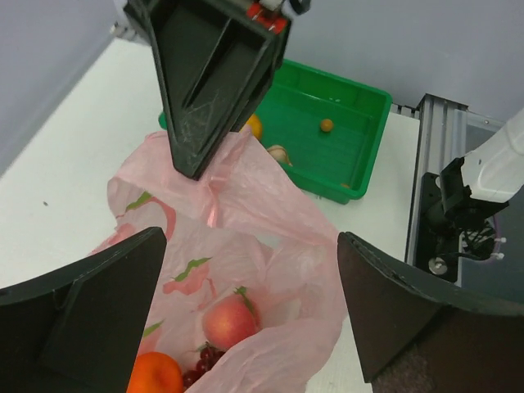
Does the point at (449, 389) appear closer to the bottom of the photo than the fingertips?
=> Yes.
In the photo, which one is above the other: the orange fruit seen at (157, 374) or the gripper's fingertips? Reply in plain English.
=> In the photo, the gripper's fingertips are above the orange fruit seen at (157, 374).
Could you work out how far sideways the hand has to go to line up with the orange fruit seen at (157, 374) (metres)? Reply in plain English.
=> 0.107 metres to the left, more or less.
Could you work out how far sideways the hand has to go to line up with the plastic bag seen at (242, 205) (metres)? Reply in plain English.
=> 0.005 metres to the left, more or less.
